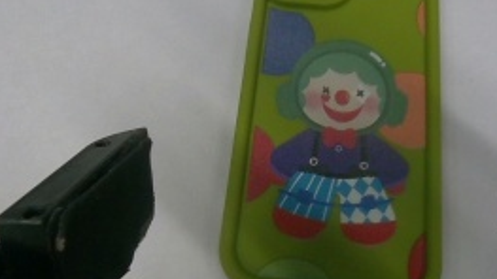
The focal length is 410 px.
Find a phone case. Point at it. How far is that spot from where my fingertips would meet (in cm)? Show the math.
Where the fingertips would meet: pixel (318, 158), depth ≈ 11.2 cm
Phone case: pixel (329, 236), depth ≈ 14.2 cm
Ahead = object depth - fingertip depth = 14.2 - 11.2 = 3.0 cm
Right of the fingertips ≈ 0.6 cm
Down from the fingertips ≈ 3.0 cm
Straight-line distance = √(ahead² + right² + down²) = √(3.0² + 0.6² + 3.0²) = 4.3 cm
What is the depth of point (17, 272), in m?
0.059
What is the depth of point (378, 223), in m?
0.143
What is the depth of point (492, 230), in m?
0.151
